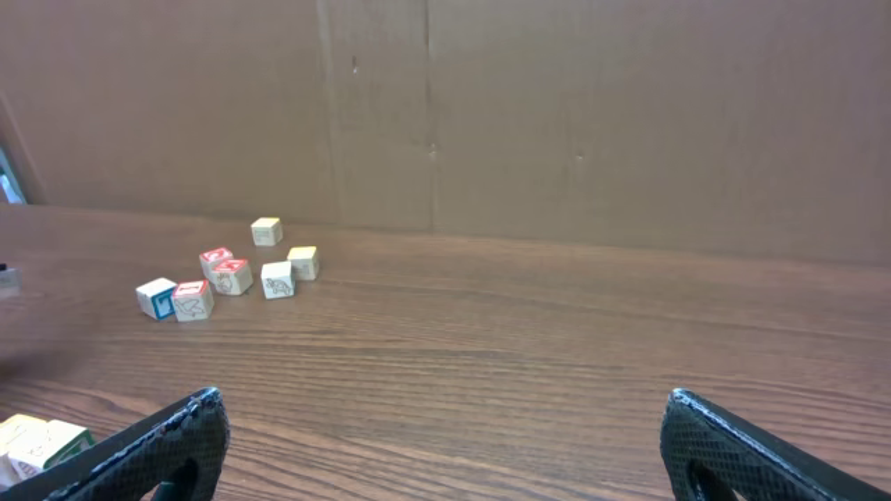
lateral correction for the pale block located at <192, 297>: left
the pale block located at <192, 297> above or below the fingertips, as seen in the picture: above
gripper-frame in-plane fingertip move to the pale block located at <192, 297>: 25.4 centimeters left, 16.2 centimeters down
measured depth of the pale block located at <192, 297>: 45.4 centimeters
